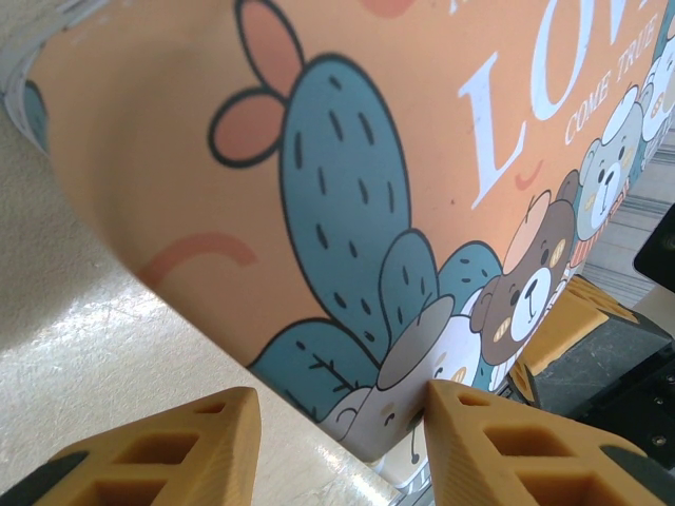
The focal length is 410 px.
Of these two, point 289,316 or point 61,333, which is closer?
point 289,316

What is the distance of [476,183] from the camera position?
71 millimetres

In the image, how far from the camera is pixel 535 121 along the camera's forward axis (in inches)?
3.11

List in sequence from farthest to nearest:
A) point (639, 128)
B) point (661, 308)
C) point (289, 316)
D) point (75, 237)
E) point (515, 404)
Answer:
1. point (661, 308)
2. point (639, 128)
3. point (75, 237)
4. point (515, 404)
5. point (289, 316)

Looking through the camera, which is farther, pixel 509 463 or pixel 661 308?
pixel 661 308

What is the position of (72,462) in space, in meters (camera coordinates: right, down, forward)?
(-0.040, 0.032, 0.062)

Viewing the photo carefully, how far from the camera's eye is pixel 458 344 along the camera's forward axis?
0.304 ft

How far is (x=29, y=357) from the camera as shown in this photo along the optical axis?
9.9cm

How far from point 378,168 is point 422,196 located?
11mm

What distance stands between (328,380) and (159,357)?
0.083 m

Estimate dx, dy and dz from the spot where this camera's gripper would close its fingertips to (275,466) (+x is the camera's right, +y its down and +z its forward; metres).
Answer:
(-0.027, 0.066, 0.095)

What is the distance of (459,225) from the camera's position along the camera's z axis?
2.85 inches

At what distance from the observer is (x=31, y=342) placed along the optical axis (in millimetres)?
98

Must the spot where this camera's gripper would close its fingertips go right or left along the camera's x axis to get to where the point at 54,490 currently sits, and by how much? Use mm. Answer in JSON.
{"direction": "left", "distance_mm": 39}

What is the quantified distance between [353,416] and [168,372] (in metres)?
0.081

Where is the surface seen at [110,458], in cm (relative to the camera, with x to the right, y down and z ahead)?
(-3.4, 3.2, 6.2)

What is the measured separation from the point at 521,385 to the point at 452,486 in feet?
0.412

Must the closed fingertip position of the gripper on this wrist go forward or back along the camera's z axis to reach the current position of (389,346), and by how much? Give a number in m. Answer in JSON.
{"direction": "back", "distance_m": 0.024}

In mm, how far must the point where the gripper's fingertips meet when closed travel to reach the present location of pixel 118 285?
65

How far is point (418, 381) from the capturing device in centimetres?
8.4

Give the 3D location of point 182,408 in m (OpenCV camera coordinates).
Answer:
(-0.029, 0.030, 0.079)

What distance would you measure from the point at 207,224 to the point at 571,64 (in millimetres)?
80

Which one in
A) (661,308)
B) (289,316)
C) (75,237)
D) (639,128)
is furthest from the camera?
(661,308)

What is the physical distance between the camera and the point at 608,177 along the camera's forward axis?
13.0 centimetres

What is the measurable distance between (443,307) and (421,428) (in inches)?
1.32

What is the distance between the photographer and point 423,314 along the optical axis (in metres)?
0.075

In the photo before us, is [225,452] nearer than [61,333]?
Yes
